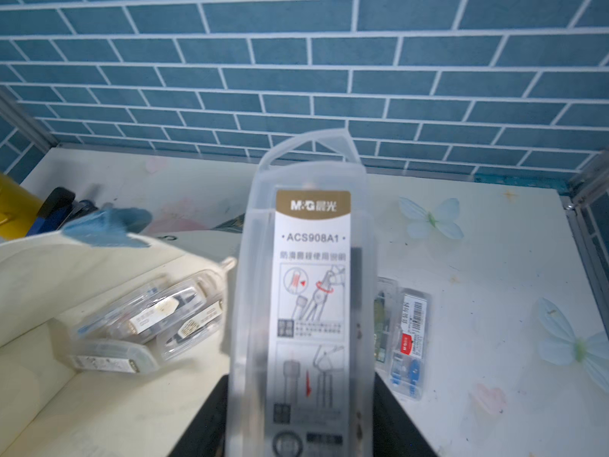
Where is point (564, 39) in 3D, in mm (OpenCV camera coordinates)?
(315, -214, 334)

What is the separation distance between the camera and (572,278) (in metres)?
0.410

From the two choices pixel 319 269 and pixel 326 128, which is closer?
pixel 319 269

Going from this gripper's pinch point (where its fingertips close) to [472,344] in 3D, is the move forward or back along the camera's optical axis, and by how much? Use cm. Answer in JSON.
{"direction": "forward", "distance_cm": 27.0}

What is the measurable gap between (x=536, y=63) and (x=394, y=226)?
0.887 feet

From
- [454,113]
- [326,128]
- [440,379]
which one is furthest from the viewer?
[326,128]

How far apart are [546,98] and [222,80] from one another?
51.4 centimetres

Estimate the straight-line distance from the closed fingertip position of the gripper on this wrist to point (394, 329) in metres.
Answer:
0.314

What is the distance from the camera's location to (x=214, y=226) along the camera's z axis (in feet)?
1.620

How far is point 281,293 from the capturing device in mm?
75

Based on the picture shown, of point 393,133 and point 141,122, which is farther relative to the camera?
point 141,122

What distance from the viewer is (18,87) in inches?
22.35

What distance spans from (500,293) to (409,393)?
204 millimetres

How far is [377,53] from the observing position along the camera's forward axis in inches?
15.48

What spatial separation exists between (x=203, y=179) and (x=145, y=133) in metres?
0.212

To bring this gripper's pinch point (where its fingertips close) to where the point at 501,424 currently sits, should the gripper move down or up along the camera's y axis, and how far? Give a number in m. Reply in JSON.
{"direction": "down", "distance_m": 0.169}

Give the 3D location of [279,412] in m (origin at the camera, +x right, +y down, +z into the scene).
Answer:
(-0.007, 0.047, 0.068)

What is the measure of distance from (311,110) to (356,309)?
1.566 feet

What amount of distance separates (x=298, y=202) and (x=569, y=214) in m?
0.605

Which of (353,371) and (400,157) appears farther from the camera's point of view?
(400,157)

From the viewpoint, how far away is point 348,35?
38.4cm

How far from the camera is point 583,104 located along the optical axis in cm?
38.4

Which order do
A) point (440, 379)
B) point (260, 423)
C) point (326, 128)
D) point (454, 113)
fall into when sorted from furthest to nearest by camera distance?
point (326, 128) > point (454, 113) > point (440, 379) > point (260, 423)

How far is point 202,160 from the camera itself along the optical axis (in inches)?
23.24

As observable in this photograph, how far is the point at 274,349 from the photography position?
7.2cm

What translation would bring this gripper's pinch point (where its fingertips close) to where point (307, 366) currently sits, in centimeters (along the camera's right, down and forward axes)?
(0.5, -1.7, -2.3)

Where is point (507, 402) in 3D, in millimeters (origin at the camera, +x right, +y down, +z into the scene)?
(255, 204, 330)
